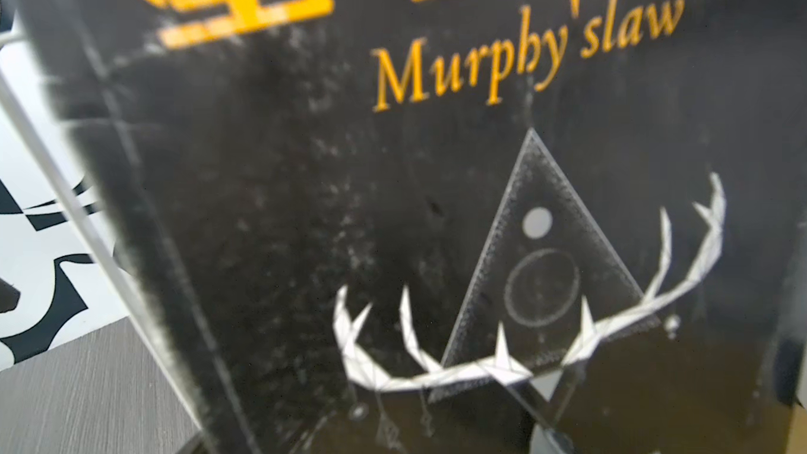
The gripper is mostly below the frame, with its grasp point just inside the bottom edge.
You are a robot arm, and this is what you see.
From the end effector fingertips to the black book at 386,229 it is 5.3cm.
